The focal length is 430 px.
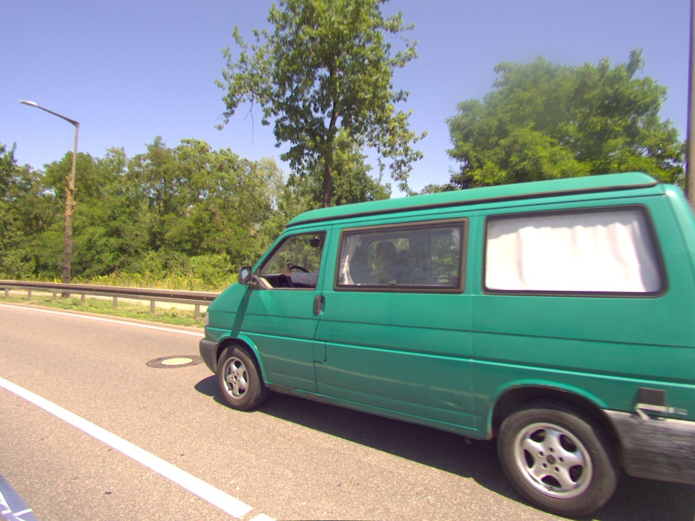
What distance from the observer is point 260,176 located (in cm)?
3659

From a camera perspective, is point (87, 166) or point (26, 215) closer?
point (87, 166)

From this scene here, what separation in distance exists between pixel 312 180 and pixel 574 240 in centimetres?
2391

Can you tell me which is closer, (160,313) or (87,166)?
(160,313)

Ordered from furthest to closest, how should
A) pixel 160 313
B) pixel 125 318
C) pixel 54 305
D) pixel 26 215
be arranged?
pixel 26 215
pixel 54 305
pixel 160 313
pixel 125 318

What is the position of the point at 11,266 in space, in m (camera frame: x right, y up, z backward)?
(-28.26, -0.52, -35.44)

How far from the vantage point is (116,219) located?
34033 millimetres

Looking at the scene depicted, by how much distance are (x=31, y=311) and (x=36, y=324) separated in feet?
12.2

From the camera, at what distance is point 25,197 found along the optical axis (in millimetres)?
39605

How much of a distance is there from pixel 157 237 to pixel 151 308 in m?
22.1

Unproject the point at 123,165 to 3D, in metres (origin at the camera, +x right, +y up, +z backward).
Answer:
(-19.12, 7.86, -36.25)

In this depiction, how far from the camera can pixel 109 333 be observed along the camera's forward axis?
9098mm

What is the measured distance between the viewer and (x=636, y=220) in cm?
246

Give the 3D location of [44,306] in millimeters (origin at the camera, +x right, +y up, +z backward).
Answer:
(-9898, -1472, -13783)

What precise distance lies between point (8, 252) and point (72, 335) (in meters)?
36.0

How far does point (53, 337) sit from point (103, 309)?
15.3 ft

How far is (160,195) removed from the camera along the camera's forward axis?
33.8 m

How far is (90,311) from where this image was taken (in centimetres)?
1239

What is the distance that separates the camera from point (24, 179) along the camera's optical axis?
39362 millimetres

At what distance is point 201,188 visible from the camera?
30671 millimetres

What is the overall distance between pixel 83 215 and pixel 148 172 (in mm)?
6003

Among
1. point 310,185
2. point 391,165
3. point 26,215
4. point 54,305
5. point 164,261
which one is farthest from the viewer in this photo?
point 26,215

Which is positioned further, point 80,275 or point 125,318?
point 80,275
